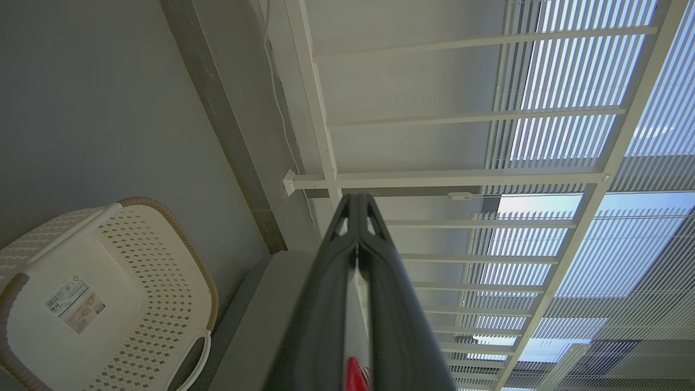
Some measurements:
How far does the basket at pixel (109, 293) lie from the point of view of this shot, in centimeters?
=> Somewhere near 42.2 centimeters.
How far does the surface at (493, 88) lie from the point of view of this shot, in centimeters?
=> Somewhere near 88.0 centimeters.
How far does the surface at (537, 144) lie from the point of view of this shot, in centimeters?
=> Somewhere near 88.0 centimeters.
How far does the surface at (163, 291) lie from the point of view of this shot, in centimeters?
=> Somewhere near 47.6 centimeters.
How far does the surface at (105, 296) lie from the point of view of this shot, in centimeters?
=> Somewhere near 41.5 centimeters.
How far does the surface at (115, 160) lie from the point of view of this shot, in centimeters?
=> Somewhere near 44.6 centimeters.
